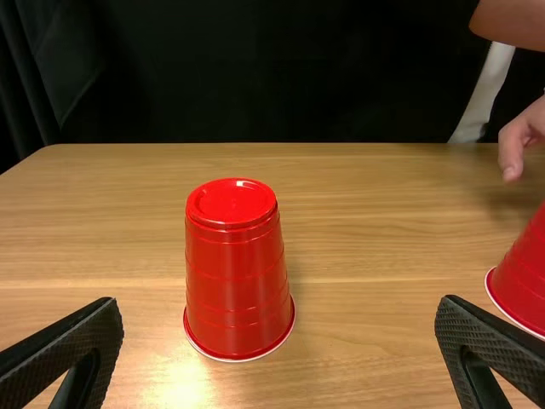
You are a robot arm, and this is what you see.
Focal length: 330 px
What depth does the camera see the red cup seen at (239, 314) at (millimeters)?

approximately 229mm

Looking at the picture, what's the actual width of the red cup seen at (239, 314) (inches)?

approximately 2.7in

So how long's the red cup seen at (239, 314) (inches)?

approximately 5.3in

